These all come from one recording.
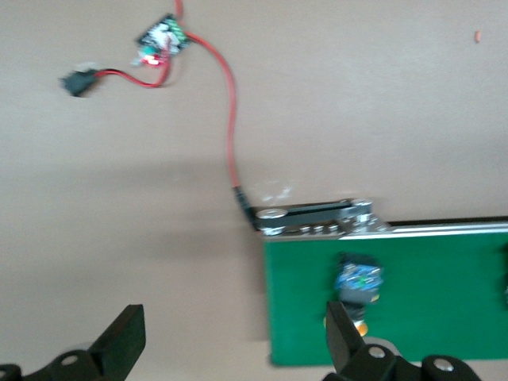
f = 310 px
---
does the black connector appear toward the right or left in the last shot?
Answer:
Left.
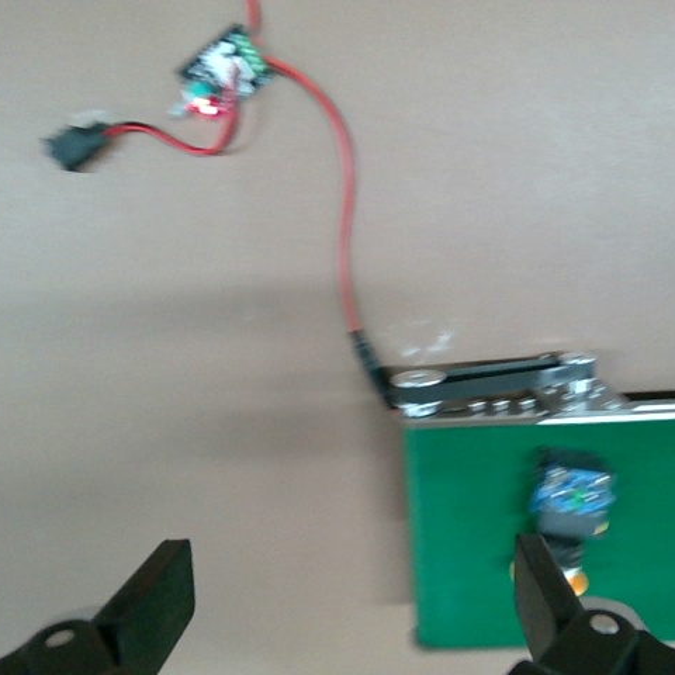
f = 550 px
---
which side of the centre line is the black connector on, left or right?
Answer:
Left.
